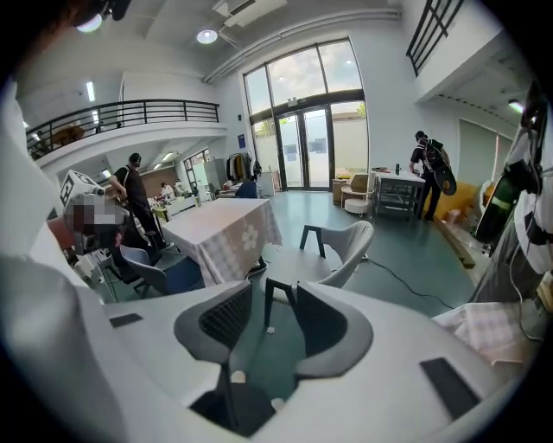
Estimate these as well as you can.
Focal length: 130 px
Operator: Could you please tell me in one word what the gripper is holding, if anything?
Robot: Nothing
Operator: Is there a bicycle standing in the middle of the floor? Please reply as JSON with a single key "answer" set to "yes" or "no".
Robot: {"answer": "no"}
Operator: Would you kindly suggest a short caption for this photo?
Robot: Bright workspace with tall glass doors
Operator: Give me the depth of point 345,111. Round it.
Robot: 2.5 metres
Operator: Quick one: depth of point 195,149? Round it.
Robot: 5.3 metres
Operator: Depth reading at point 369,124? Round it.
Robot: 2.2 metres
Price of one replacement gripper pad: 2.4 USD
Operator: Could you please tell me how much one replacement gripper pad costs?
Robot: One replacement gripper pad costs 2.4 USD.
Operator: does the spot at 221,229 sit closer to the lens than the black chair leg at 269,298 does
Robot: nope
